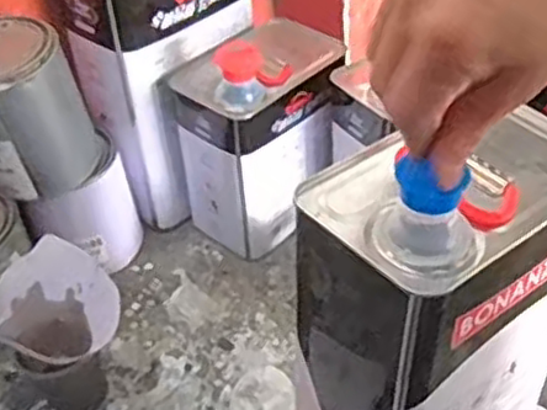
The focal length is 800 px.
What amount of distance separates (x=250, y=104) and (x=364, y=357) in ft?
0.87

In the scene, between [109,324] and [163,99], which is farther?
[163,99]

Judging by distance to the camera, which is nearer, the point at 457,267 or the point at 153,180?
the point at 457,267

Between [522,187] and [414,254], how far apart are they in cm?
8.1

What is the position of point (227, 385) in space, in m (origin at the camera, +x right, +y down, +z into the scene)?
(-0.042, 0.167, 0.728)

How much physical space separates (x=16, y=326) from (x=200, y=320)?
0.595 ft

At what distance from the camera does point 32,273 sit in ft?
2.30

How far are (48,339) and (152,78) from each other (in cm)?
26.5

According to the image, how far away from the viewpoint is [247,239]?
2.739 ft

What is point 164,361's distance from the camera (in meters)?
0.76

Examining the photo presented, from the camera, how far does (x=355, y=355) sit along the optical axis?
623 mm

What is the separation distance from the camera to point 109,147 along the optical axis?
0.83 m

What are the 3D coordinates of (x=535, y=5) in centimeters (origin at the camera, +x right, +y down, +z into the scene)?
(9.8, -7.4, 29.6)

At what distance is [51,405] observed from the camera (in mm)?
733

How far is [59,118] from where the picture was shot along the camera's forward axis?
741 mm

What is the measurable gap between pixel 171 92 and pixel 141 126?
5.5cm

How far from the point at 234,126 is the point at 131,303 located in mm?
220

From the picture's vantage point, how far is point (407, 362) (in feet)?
1.32

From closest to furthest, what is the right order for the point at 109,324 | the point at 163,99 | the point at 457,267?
the point at 457,267 < the point at 109,324 < the point at 163,99

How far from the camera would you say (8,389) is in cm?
75.1

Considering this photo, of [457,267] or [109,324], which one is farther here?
[109,324]

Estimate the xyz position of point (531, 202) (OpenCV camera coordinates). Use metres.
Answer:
(0.136, -0.001, 0.411)

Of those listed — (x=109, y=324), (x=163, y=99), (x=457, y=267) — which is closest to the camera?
(x=457, y=267)
